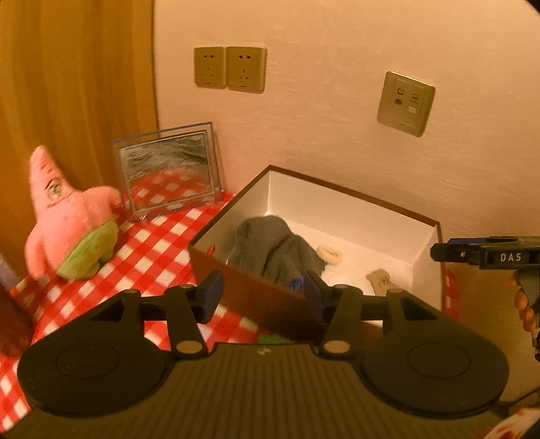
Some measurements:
The vector from the cream scrunchie at <330, 254> to the pink starfish plush at <71, 222> has a length of 0.447 m.
Relative to the camera, the dark grey cloth at <273, 250> sits at a depth of 0.396 m.
Between the spot at <295, 98> and the red checked tablecloth at <162, 256>, the distance is 0.377 m.
The wooden panel at <68, 84> and the dark grey cloth at <273, 250> are 0.502 m apart.
The spot at <295, 98> is at a depth of 0.416 m.
The straight-line distance between the spot at <447, 132> and the spot at <257, 58> is 0.356 m.
Of the cream scrunchie at <330, 254> and the pink starfish plush at <71, 222>, the more distant from the viewpoint is the cream scrunchie.
Between the spot at <192, 249> and the spot at <396, 335>, the one lying at greater depth is the spot at <192, 249>.
